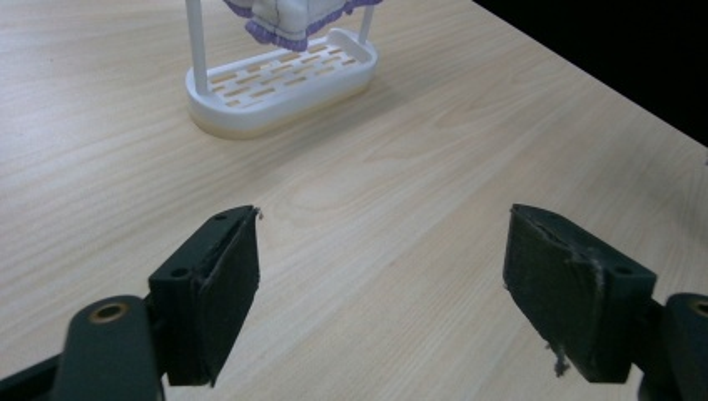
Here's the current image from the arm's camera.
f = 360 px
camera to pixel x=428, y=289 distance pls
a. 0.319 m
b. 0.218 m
b.
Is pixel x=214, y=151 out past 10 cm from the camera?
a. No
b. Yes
b.
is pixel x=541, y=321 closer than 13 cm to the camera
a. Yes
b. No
a.
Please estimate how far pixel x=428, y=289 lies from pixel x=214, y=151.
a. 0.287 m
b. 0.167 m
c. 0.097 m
b.
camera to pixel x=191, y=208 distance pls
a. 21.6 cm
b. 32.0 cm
a.
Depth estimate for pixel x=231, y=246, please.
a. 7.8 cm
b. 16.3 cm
a.
